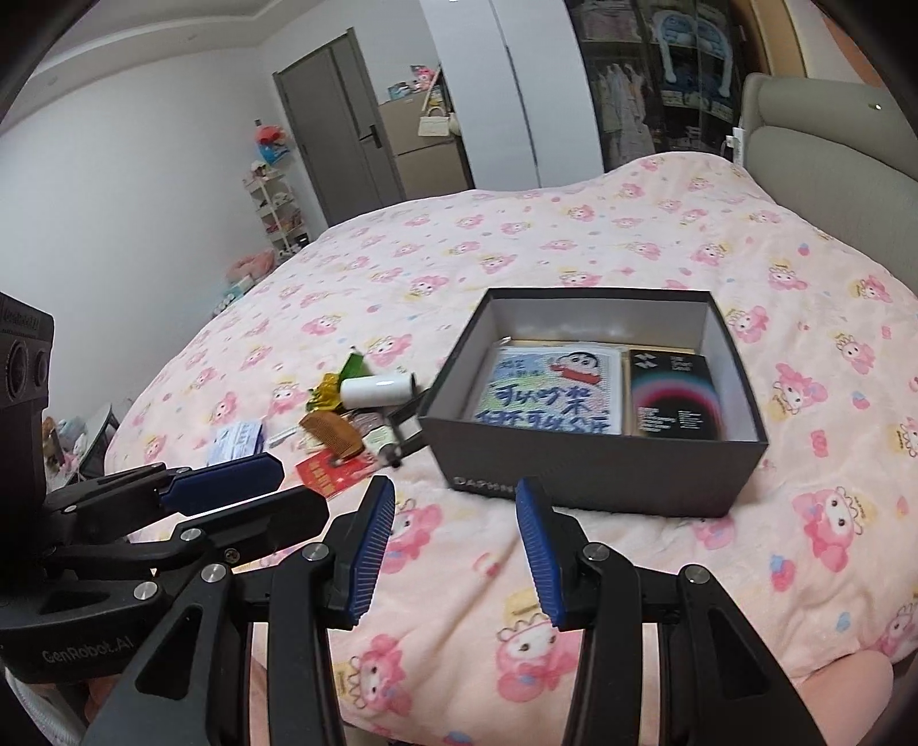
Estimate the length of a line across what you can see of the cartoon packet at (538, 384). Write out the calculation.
Physical size ≈ 16.8 cm
Endpoints: (479, 382), (623, 389)
Apparent size = √((623 - 479)² + (389 - 382)²) = 144 px
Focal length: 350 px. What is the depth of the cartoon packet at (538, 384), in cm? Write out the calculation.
Distance from the camera = focal length × physical size / apparent size = 350 × 16.8 / 144 = 40.8 cm
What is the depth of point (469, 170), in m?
1.87
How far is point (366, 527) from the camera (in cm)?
9.2
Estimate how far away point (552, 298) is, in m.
0.43
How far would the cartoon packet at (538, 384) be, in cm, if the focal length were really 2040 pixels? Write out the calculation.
Distance from the camera = focal length × physical size / apparent size = 2040 × 16.8 / 144 = 238.0 cm
